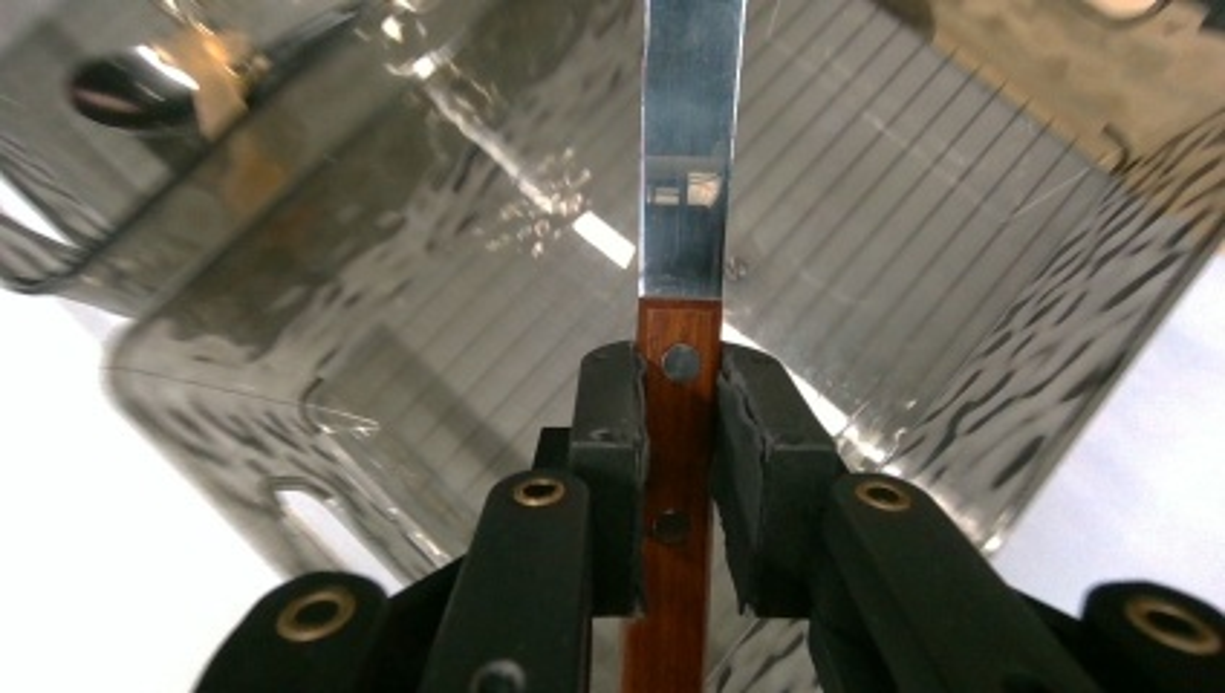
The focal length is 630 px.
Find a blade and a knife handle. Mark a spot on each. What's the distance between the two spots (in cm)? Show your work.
Blade: at (700, 154), depth ≈ 8.7 cm
Knife handle: at (677, 324), depth ≈ 9.3 cm
Gap in the image plane ≈ 2.4 cm
Depth gap = 9.3 - 8.7 = 0.6 cm
Total distance = √(gap in the image plane² + depth gap²) = √(2.4² + 0.6²) = 2.5 cm
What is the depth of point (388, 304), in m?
0.20
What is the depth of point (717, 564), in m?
0.19
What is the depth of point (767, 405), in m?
0.08
